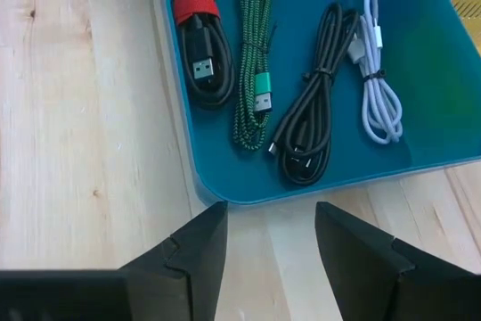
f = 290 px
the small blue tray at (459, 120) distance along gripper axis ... 10 cm.
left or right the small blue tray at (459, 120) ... Right.
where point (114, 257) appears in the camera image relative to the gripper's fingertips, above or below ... Below.
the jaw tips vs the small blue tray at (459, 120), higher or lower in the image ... Lower.
